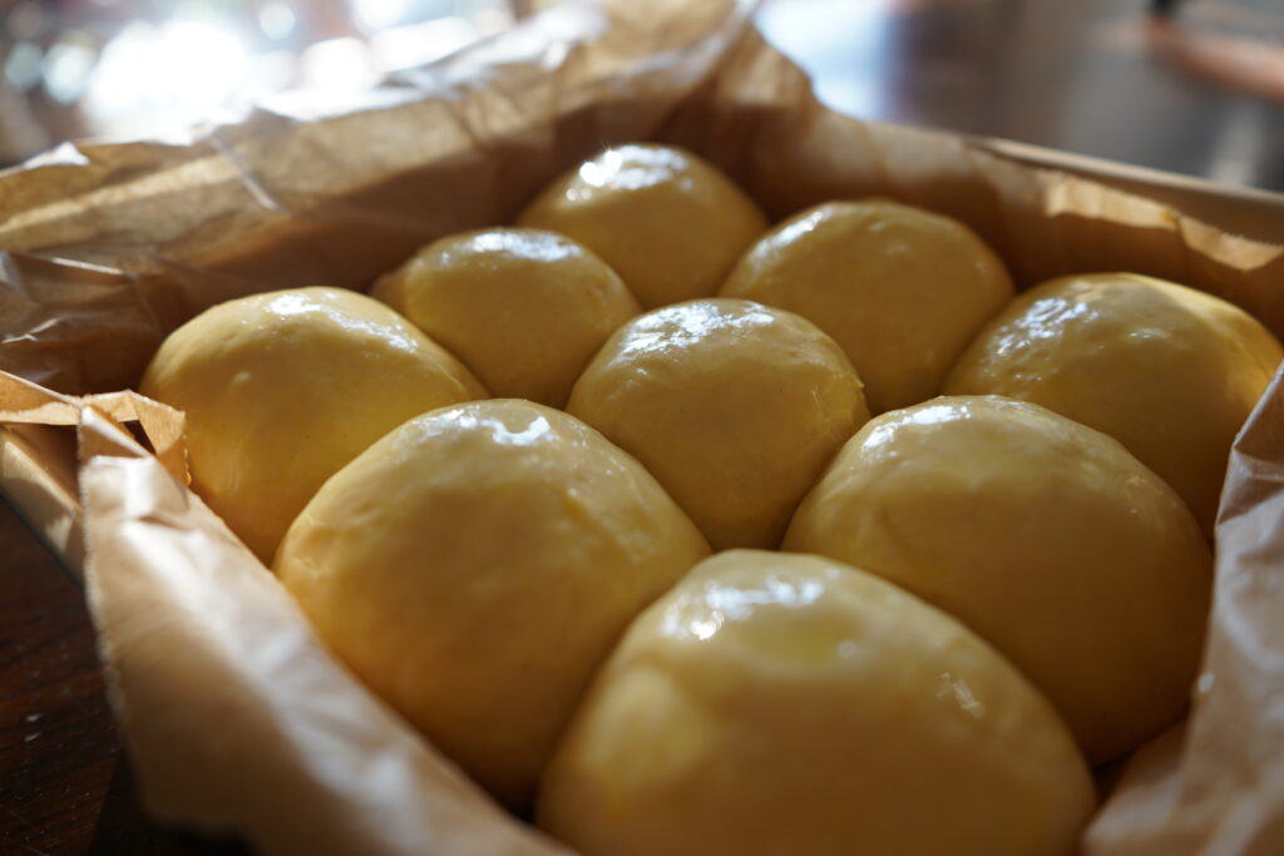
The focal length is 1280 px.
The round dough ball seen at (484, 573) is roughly 6.0 cm across.
